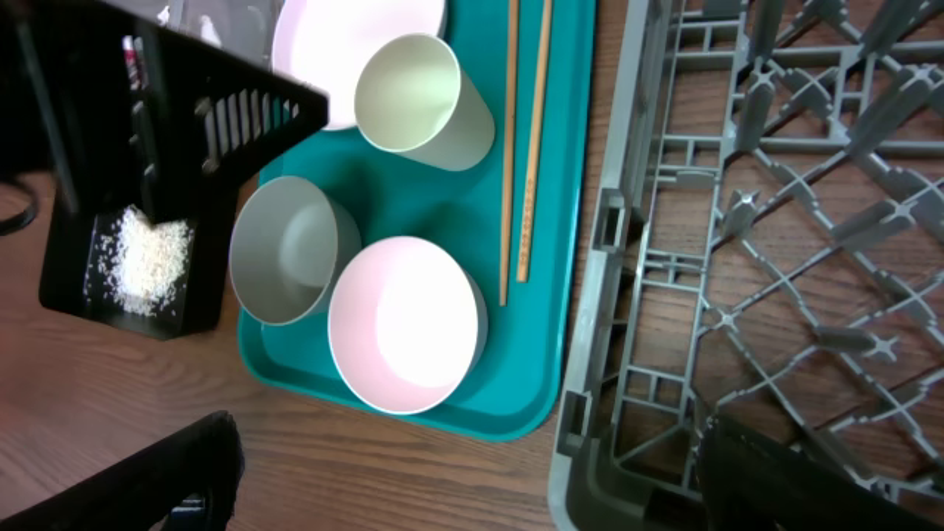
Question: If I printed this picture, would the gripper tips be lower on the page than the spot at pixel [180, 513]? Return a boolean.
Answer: False.

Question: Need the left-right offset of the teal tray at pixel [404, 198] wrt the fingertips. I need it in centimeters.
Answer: 5.3 centimeters to the left, approximately.

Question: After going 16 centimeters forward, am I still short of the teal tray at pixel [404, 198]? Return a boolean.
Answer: true

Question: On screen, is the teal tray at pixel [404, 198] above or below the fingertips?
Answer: In the shot, the teal tray at pixel [404, 198] is above the fingertips.

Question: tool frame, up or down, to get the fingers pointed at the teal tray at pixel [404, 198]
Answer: Shift down.

